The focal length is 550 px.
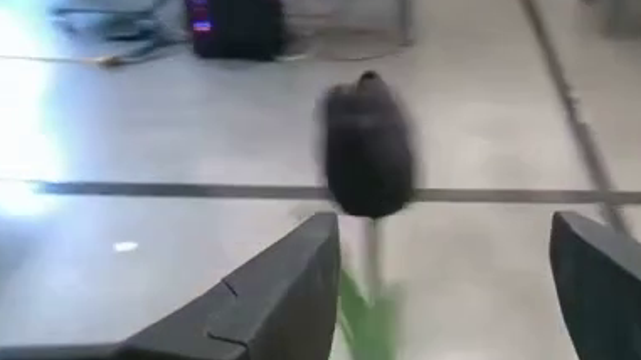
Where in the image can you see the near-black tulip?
[367, 150]

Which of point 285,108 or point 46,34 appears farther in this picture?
point 46,34

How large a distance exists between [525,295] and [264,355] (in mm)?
1638

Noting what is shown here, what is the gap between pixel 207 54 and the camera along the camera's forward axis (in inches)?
118.02

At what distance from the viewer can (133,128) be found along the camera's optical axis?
2.475 m

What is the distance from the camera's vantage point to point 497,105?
239.0cm

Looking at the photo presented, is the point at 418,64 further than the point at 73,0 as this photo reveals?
No

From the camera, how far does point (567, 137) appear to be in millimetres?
2152

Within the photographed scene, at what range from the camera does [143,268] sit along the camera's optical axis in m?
1.807

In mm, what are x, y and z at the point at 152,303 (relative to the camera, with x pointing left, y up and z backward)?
(472, -351, -1686)

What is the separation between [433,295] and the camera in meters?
1.591

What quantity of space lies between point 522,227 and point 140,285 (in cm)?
121.2

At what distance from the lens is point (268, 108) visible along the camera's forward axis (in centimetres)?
251.2

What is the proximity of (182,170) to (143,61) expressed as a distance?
3.568ft

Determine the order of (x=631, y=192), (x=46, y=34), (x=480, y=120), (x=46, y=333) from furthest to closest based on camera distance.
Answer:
(x=46, y=34), (x=480, y=120), (x=631, y=192), (x=46, y=333)

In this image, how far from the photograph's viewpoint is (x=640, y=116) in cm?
221.7

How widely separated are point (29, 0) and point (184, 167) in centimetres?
242.1

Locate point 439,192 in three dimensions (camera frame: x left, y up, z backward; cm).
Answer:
(-43.6, -4.6, -195.0)
